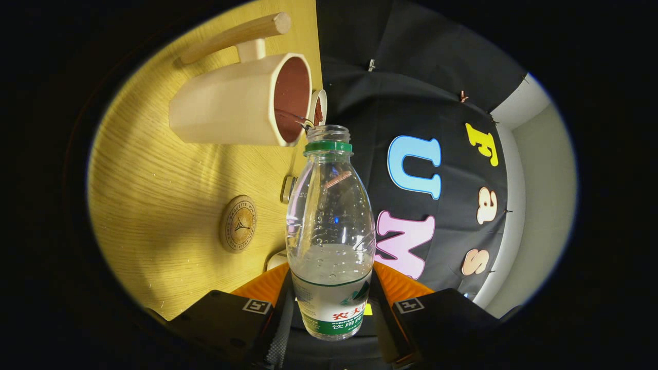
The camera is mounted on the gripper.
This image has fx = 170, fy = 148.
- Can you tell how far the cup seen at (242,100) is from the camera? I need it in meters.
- Approximately 0.062 m.
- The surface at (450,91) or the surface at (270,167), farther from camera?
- That would be the surface at (450,91).
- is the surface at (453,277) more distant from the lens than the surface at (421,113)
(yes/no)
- no
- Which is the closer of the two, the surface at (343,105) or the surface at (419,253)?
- Pretty sure it's the surface at (419,253).
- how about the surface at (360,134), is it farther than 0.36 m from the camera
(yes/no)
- yes
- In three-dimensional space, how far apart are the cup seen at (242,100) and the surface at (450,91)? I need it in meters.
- ~1.367 m
